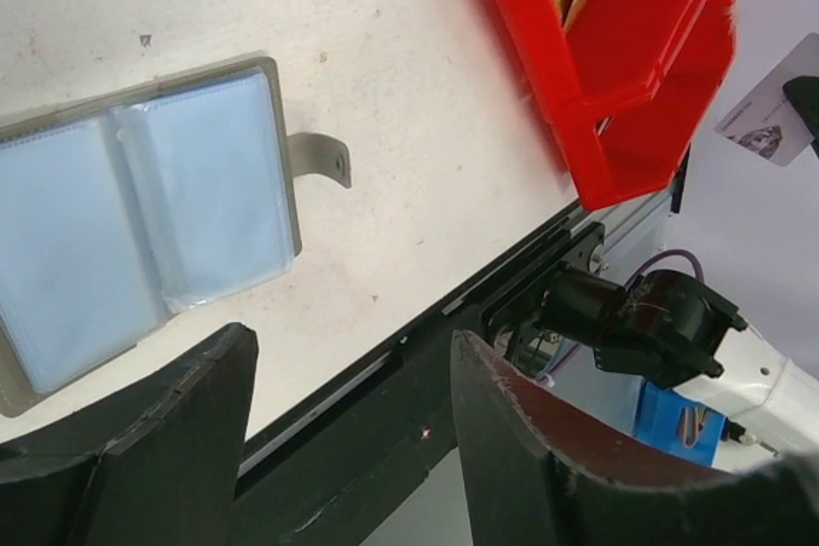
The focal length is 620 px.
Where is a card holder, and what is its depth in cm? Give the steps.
Pixel: (100, 215)
Opposite edges: (80, 105), (188, 309)
Size in the image = sqrt((188 - 80)^2 + (309 - 105)^2) = 231 px
Physical size: about 9.8 cm
Depth = focal length * physical size / size in the image = 620 * 9.8 / 231 = 26.3 cm
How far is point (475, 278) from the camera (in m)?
0.49
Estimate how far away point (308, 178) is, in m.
0.33
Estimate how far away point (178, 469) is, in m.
0.09
